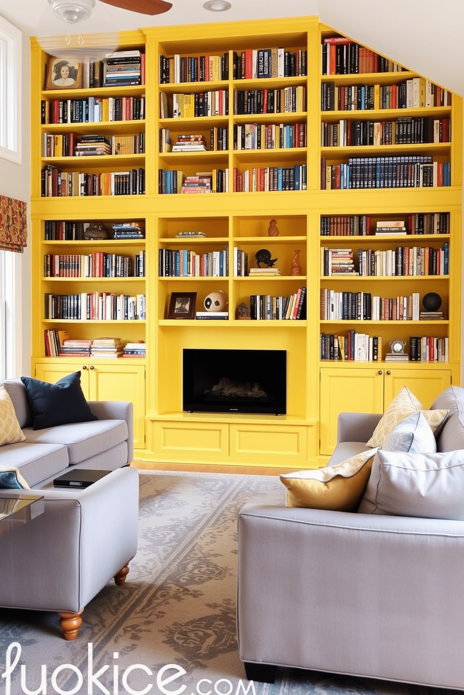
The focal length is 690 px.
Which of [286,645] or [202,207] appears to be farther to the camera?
[202,207]

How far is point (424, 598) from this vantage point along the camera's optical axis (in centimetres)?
210

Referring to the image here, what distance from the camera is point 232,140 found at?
222 inches

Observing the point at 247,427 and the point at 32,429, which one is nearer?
the point at 32,429

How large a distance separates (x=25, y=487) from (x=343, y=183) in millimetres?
3822

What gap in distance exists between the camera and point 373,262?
5582 mm

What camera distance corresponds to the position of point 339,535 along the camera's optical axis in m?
2.17

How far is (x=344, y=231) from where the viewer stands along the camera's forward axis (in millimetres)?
5602

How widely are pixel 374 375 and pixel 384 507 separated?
335cm

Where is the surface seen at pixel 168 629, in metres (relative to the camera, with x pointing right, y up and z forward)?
(-0.25, -1.10, 2.67)

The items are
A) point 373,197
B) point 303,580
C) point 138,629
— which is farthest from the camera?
point 373,197

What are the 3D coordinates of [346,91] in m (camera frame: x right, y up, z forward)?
(0.92, 2.06, 5.53)

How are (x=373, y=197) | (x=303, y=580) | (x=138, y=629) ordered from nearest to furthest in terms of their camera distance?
(x=303, y=580) < (x=138, y=629) < (x=373, y=197)

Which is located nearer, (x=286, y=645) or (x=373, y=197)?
(x=286, y=645)

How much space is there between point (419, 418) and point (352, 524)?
2.89 ft

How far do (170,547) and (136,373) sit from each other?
2.46 meters

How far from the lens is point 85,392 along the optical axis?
598 centimetres

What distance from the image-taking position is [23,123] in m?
5.86

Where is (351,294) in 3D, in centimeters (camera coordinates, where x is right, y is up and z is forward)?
(97, 43, 560)

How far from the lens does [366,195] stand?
5.50 meters

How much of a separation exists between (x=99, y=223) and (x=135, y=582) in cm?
373

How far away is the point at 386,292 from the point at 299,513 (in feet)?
12.8

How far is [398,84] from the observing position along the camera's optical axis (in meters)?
5.55
